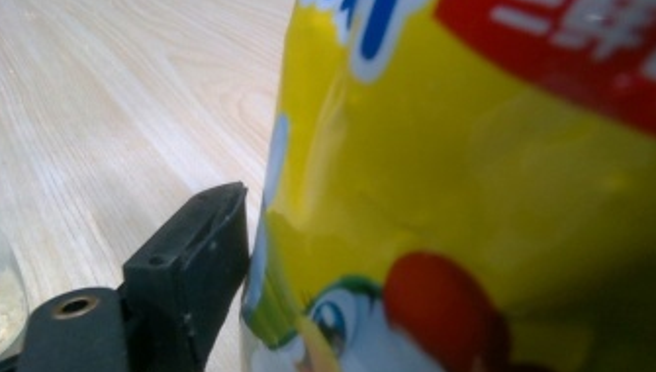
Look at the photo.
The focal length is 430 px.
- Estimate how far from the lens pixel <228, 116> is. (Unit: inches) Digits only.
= 10.0
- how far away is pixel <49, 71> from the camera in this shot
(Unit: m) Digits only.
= 0.304
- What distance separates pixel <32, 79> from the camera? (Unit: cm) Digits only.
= 29.6
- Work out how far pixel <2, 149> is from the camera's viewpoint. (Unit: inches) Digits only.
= 9.1
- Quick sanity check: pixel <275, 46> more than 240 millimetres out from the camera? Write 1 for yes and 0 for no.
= 1
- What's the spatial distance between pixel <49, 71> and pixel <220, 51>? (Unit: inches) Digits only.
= 4.5
